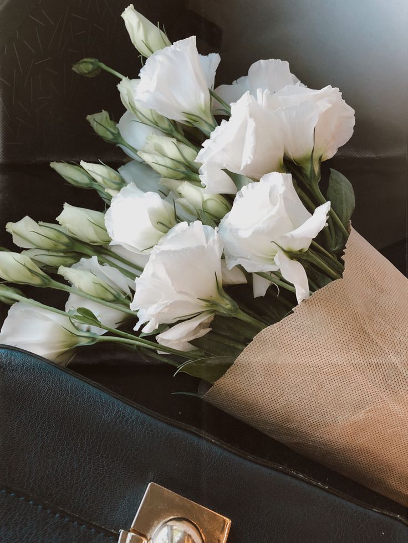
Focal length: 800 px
1. Measure the unopened flower bud @ (38, 235) to the white petal @ (294, 274), straight line. In centimeters, please. Return JSON.
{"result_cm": 16.2}
2. Width of the white lisianthus bloom @ (270, 231) please. In centimeters, please. Return JSON.
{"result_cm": 6.3}
3. How wide must the gripper open to fit around the unopened flower bud @ (38, 235)? In centimeters, please. Return JSON.
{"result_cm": 1.5}
4. How long is the unopened flower bud @ (38, 235)? In centimeters, please. Return JSON.
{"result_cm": 4.1}
